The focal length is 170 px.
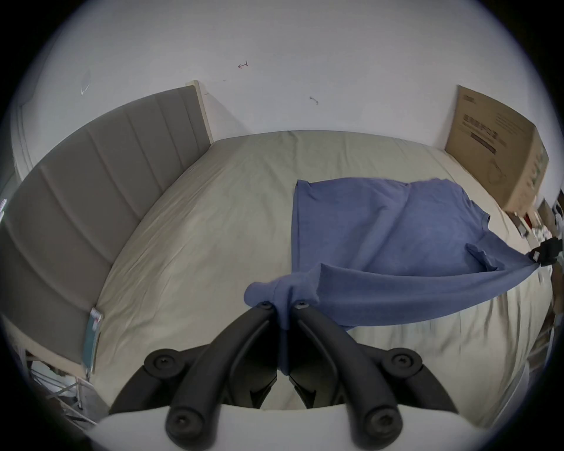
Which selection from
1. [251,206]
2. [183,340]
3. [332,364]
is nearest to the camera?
[332,364]

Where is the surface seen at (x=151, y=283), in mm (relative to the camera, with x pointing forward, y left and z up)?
(252, 259, -114)

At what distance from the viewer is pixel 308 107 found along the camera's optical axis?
2.277 ft

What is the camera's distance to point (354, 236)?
27.1 cm

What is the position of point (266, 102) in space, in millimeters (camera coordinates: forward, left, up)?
(689, 77, 624)

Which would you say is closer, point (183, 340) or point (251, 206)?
point (183, 340)

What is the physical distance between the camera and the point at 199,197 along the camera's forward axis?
431 mm

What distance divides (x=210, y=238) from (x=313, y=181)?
28.8 centimetres

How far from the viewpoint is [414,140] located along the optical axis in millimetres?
702

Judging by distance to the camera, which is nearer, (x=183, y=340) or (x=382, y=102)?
(x=183, y=340)

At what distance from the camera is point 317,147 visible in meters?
0.586

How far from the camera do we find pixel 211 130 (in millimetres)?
804

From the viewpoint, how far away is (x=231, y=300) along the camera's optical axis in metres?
0.231

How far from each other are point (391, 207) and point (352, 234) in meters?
0.125

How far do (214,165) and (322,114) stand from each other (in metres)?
0.590

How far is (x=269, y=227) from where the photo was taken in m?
0.326

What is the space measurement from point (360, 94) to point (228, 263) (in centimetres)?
92.5

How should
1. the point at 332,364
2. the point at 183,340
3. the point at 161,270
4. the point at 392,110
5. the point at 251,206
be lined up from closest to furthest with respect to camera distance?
the point at 332,364
the point at 183,340
the point at 161,270
the point at 251,206
the point at 392,110

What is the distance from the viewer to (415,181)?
403 mm

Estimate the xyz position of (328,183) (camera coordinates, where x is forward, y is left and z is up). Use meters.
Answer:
(0.385, -0.111, 0.102)

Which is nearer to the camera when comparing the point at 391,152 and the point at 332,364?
the point at 332,364

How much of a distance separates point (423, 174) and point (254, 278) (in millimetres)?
633

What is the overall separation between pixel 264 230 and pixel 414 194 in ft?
1.291
